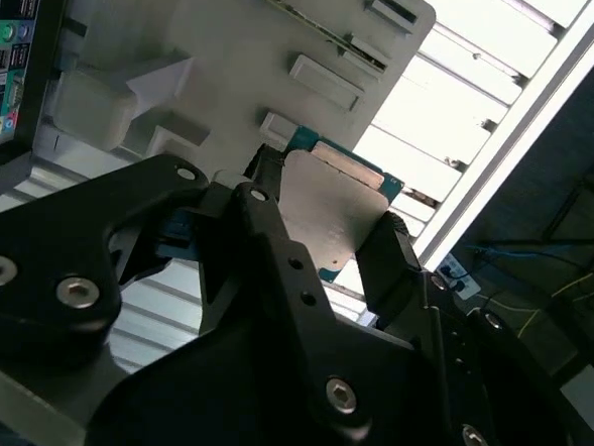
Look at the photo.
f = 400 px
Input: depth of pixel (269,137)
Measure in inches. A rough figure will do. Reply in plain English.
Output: As far as I can tell, pixel (269,137) is 13 inches from the camera.
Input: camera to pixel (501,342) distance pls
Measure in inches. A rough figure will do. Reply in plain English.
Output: In camera coordinates, pixel (501,342) has a depth of 4 inches.
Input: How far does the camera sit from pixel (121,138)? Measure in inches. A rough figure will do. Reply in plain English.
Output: As far as I can tell, pixel (121,138) is 8 inches from the camera.
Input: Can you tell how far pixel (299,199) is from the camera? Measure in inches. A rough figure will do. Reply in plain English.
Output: Along the camera's viewing axis, pixel (299,199) is 6 inches out.
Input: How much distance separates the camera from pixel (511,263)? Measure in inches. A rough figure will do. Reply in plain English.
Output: Pixel (511,263) sits 52 inches from the camera.
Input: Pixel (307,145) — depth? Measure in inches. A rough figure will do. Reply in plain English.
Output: Pixel (307,145) appears at a camera distance of 6 inches.
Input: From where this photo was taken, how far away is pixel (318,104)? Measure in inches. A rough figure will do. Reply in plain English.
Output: Looking through the camera, pixel (318,104) is about 12 inches away.
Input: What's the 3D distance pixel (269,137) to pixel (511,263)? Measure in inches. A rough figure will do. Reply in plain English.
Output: The straight-line distance between pixel (269,137) and pixel (511,263) is 49 inches.
